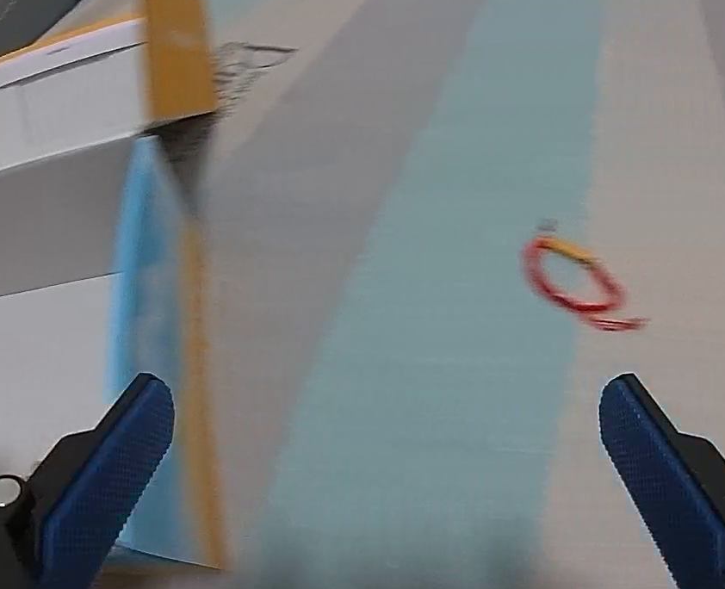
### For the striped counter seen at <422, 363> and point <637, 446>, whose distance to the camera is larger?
The striped counter seen at <422, 363>.

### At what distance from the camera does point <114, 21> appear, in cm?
45.5 cm.

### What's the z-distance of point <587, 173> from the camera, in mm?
391 mm.

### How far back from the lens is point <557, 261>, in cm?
34.6 cm.

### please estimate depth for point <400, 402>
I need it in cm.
30.5 cm.

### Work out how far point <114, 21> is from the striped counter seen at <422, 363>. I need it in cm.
45.8 cm.

